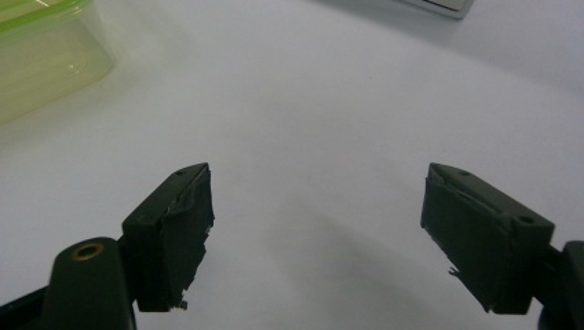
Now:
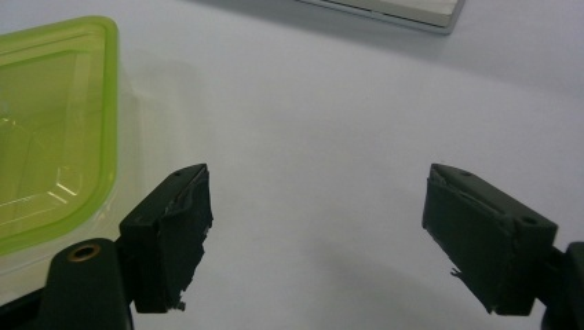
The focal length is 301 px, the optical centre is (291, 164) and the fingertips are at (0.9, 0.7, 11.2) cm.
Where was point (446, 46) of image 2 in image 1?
[458, 31]
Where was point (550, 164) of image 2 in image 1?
[552, 163]
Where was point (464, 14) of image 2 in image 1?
[479, 0]
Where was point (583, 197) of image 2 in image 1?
[583, 198]
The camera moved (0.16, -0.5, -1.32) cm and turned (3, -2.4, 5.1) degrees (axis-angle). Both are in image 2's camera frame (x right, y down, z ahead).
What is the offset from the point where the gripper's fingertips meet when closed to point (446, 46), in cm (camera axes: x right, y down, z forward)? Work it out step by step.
In image 1: (458, 31)
Lens distortion: small
Without the rotation = (458, 31) rotated by (-3, 2.4, -5.1) degrees = (459, 32)
Shift in y = 32 − 46 = -14 px
Pixels from centre = 32 − 164 = -132 px
Depth = (focal length × move down − pixels from centre × move ahead) / shift = (301 × (-0.5) − (-132) × (-1.32)) / (-14) = (-150.5 − 174.24) / (-14) = -324.74 / (-14) = 23.2 cm
Right of the camera ≈ 12.2 cm
Down from the camera ≈ -9.2 cm
From the fingertips = (right, down, depth) − fingertips = (12.2, -9.2, 23.2) − (0.9, 0.7, 11.2) = (11.3, -9.9, 12.0) cm
Is that point where the fingertips would close? no
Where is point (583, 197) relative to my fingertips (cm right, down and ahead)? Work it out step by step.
In image 1: (583, 198)
Lens distortion: small
Without the rotation = (583, 198) rotated by (-3, 2.4, -5.1) degrees = (613, 188)
Shift in x = 613 − 583 = 30 px
Pixels from centre = 613 − 291 = 322 px
Depth = (focal length × move right − pixels from centre × move ahead) / shift = (301 × 0.16 − 322 × (-1.32)) / 30 = (48.16 − (-425.04)) / 30 = 473.2 / 30 = 15.8 cm
Right of the camera ≈ 15.5 cm
Down from the camera ≈ 1.7 cm
From the fingertips = (right, down, depth) − fingertips = (15.5, 1.7, 15.8) − (0.9, 0.7, 11.2) = (14.6, 1.0, 4.6) cm
Is that point where the fingertips would close? no
